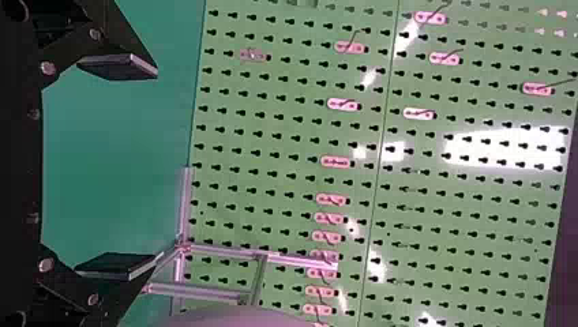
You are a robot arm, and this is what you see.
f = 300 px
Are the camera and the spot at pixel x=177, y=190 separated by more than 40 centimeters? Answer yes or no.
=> yes
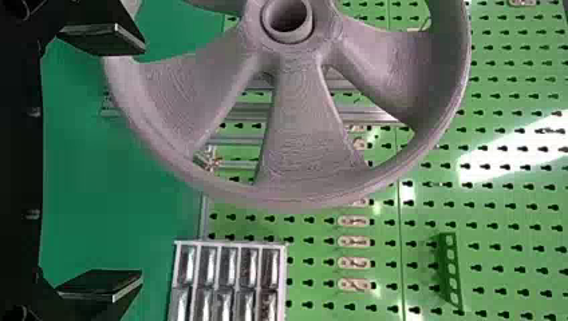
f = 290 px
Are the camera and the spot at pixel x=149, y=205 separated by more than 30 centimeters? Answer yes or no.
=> yes
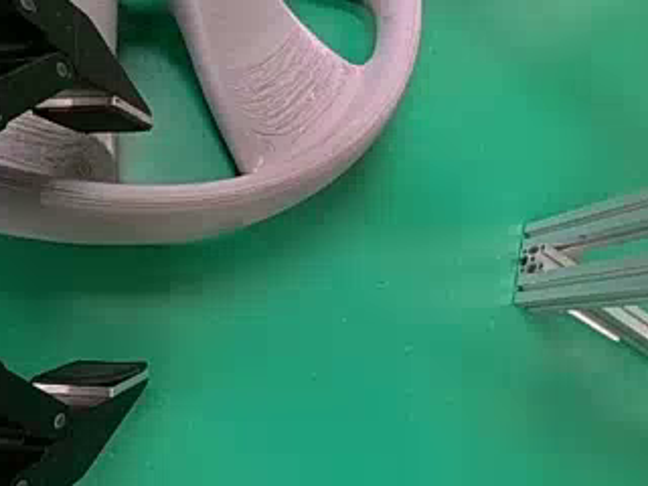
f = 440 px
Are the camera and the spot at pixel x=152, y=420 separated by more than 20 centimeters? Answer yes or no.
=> no
